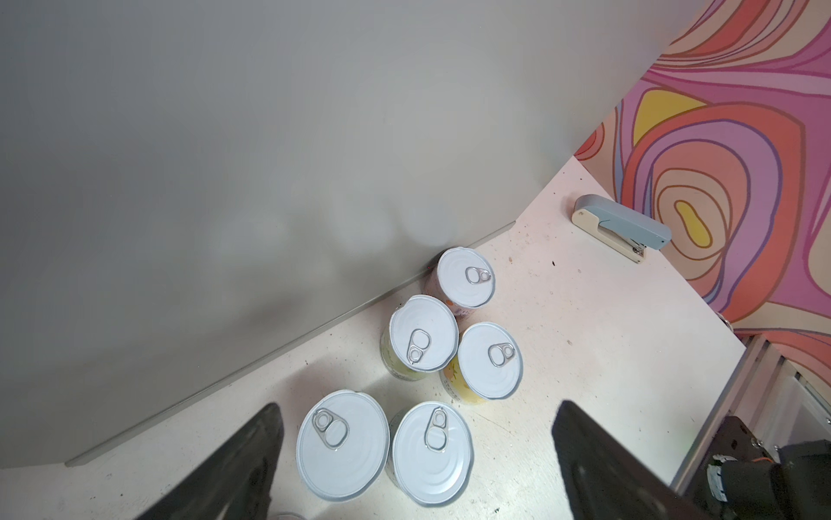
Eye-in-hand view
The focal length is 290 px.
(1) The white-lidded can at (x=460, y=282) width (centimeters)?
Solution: 7.2 cm wide.
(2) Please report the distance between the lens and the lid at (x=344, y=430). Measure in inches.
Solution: Roughly 9.6 in from the viewpoint.
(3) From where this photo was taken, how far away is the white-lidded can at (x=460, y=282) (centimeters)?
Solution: The white-lidded can at (x=460, y=282) sits about 33.8 cm away.
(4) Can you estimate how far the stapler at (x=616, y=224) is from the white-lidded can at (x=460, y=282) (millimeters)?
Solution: Straight line: 337 mm.
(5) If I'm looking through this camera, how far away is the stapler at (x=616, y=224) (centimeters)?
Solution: The camera is 49.5 cm from the stapler at (x=616, y=224).
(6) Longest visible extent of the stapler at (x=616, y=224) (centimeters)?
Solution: 15.2 cm or so.
